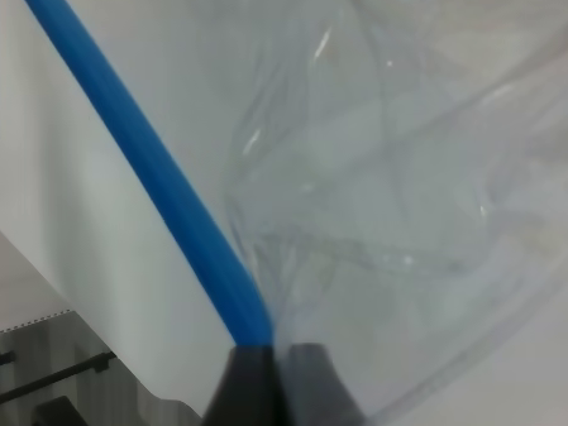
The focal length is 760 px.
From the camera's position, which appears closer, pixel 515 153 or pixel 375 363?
pixel 515 153

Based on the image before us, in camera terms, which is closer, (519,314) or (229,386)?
(229,386)

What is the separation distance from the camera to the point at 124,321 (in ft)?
1.685

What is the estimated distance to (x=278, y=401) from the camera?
10.0cm

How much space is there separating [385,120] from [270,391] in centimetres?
20.3

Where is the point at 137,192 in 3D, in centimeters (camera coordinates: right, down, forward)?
(-8.9, -1.2, 45.9)

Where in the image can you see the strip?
(119, 113)

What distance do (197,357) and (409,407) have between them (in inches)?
6.60

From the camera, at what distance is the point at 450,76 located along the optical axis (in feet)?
0.867

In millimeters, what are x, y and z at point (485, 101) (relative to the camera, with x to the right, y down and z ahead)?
(66, -37, 255)

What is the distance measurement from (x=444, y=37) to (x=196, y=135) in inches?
6.52

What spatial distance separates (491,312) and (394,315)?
0.045m

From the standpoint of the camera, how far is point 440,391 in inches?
11.57

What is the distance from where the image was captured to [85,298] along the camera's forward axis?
0.560 meters

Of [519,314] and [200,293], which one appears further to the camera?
[200,293]

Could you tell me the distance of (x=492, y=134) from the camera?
25.5 centimetres

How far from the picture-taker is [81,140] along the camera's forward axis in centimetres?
50.6

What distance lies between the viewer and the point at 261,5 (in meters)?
0.337
